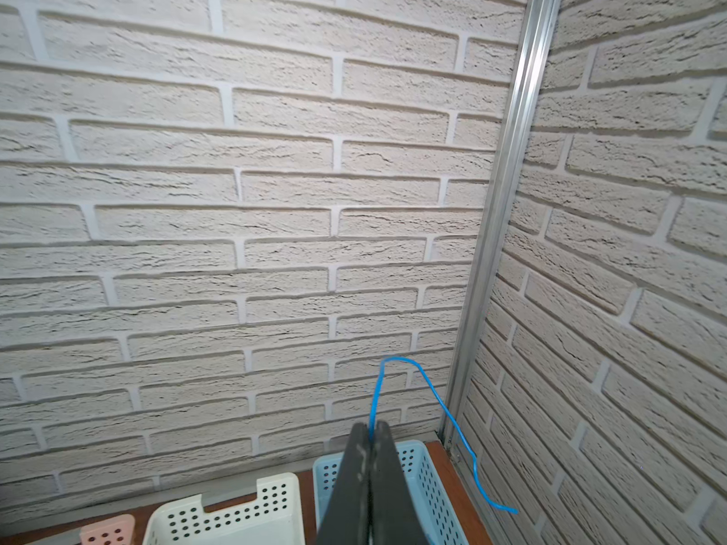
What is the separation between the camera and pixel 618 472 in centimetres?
36.3

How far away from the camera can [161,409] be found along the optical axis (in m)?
0.522

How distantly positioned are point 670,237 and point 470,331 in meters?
0.352

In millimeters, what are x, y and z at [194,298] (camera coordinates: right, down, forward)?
(-252, 35, 466)

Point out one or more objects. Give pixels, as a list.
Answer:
- single blue cable (443, 405)

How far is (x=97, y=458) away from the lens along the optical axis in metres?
0.523

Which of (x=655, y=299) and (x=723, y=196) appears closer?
(x=723, y=196)

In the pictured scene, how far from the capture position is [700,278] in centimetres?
28.4

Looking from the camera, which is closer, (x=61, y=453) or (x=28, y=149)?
(x=28, y=149)

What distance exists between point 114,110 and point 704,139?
61.5 cm

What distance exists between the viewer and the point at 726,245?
0.871 ft

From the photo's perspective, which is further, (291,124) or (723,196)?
(291,124)

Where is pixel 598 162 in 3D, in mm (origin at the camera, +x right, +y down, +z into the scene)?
(296, -130, 372)

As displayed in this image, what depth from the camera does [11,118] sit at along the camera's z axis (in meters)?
0.336

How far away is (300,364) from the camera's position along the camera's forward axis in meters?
0.562

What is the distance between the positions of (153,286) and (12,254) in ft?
0.489

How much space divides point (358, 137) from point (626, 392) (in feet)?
1.485

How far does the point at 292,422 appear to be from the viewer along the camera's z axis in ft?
1.988
